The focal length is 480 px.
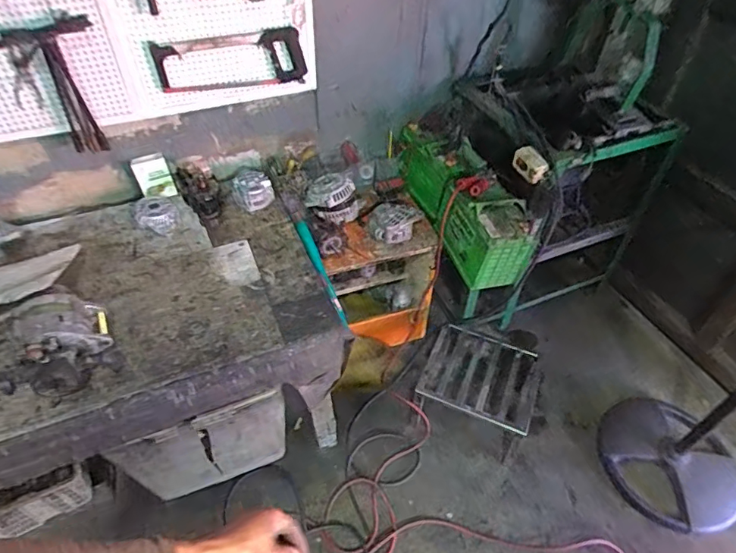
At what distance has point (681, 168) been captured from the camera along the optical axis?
166.0 centimetres

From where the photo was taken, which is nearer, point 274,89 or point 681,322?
point 274,89

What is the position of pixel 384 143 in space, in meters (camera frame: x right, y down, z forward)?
(0.063, -0.493, 1.783)

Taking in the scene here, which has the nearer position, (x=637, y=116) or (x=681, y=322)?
(x=637, y=116)

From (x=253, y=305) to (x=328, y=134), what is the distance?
748mm

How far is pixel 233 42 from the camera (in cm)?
130.1

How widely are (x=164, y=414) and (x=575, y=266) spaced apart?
150.0cm

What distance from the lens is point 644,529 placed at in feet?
4.618

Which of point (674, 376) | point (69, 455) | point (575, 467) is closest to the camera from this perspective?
point (69, 455)

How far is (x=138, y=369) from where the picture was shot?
1081 mm

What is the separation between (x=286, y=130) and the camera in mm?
1605

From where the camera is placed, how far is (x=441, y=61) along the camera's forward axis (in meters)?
1.659

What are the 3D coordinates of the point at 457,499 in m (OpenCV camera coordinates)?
(0.271, 0.673, 1.449)

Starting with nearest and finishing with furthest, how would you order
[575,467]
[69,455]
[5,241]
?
[69,455] → [5,241] → [575,467]

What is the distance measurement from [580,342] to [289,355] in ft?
4.151

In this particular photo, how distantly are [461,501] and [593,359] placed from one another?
790 millimetres

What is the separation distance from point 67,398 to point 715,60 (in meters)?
2.031

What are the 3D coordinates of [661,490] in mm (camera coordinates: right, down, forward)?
(915, 666, 1479)

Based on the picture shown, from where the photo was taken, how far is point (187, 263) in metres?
1.337

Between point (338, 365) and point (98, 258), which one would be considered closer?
point (338, 365)

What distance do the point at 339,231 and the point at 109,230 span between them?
666 millimetres

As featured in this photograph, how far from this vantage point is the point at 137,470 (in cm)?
126.0

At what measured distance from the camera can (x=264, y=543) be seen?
53.9cm
